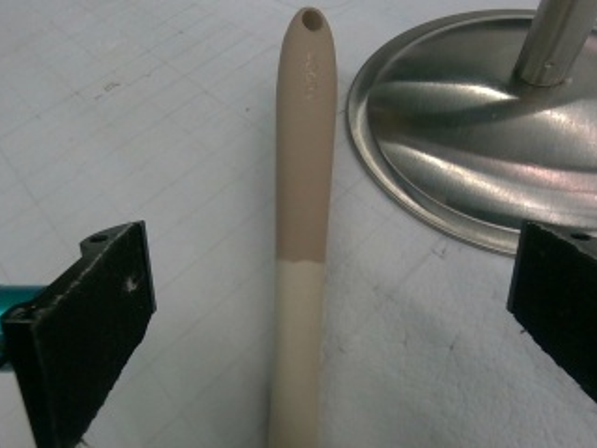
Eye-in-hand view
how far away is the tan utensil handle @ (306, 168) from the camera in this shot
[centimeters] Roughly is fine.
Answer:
Approximately 14 cm.
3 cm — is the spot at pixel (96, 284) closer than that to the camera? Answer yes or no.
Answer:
No.
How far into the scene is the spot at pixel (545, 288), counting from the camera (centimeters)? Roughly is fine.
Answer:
Approximately 8 cm.
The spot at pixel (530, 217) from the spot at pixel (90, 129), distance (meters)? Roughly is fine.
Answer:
Approximately 0.20 m.
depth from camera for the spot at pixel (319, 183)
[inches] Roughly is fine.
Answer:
Approximately 5 in.
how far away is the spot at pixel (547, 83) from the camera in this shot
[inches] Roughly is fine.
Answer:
Approximately 6 in.
